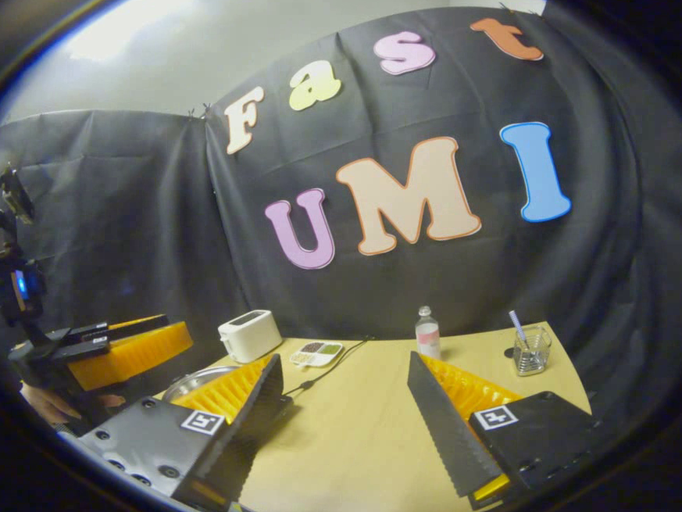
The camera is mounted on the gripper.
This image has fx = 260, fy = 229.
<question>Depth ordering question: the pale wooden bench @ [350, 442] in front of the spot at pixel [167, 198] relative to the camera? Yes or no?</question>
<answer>Yes</answer>
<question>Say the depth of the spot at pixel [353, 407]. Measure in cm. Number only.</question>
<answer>49.1</answer>
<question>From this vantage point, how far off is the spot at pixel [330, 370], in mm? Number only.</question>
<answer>683</answer>
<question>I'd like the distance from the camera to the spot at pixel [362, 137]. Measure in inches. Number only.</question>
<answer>28.1</answer>
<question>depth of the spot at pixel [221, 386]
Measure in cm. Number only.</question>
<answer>9.8</answer>
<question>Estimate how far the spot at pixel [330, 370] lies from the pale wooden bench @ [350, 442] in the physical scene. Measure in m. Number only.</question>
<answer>0.317</answer>
